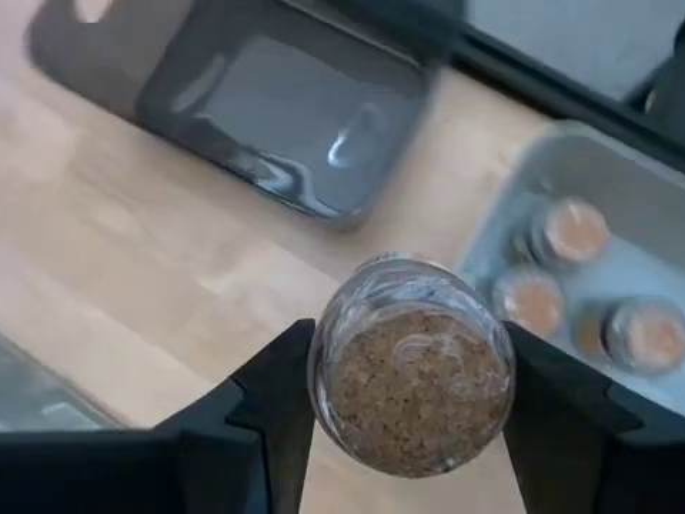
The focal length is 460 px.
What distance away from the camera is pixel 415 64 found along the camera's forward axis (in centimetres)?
29.6

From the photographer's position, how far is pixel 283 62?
30.9cm

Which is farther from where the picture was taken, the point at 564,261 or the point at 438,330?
the point at 564,261

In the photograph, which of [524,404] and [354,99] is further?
[354,99]

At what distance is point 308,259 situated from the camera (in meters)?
0.29

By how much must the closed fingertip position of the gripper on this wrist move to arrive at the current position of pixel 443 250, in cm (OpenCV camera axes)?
(4.8, -2.3, 17.7)

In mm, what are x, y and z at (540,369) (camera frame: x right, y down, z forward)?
(34, 19, 77)

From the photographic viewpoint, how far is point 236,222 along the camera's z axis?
30.0cm

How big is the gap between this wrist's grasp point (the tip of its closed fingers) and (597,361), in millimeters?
185

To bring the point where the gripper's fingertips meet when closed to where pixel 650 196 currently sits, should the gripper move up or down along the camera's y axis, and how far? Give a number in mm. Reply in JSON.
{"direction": "up", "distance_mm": 49}

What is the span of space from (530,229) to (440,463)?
0.564 feet

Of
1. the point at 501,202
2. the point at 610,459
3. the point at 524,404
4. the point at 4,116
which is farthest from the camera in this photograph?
the point at 4,116

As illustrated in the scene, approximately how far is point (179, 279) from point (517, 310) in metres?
0.21

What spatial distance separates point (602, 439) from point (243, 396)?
50mm

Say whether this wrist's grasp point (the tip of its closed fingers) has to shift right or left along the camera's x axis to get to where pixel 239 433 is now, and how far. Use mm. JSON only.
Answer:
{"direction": "left", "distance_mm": 28}

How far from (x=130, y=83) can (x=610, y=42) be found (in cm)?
125.6

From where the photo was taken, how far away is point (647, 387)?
0.26m

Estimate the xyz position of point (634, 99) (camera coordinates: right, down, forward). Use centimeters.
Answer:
(46.9, -25.3, 71.2)

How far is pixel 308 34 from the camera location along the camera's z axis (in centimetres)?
30.9

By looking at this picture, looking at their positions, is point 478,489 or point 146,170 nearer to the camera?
point 478,489

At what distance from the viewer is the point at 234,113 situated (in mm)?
307

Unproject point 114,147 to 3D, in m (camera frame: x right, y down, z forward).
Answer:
(-0.153, -0.073, 0.314)

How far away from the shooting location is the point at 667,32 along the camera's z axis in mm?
1131

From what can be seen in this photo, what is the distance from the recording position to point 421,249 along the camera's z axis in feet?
0.94

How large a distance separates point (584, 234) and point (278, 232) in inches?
6.95

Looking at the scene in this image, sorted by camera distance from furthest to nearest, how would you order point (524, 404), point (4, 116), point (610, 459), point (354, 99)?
point (4, 116)
point (354, 99)
point (524, 404)
point (610, 459)

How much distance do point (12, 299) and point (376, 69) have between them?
11.10 inches
